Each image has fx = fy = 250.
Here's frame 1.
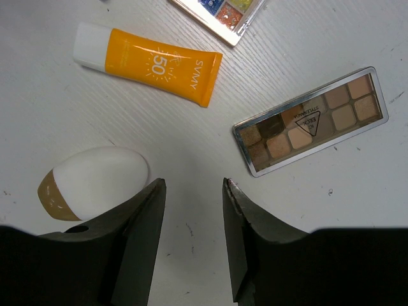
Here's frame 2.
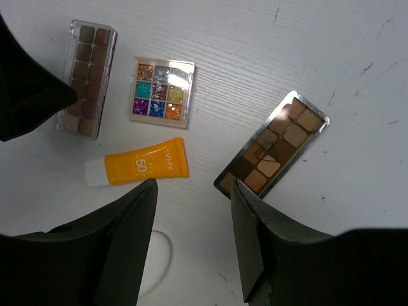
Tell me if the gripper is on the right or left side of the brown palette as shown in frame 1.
Left.
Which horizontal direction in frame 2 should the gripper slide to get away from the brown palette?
Left.
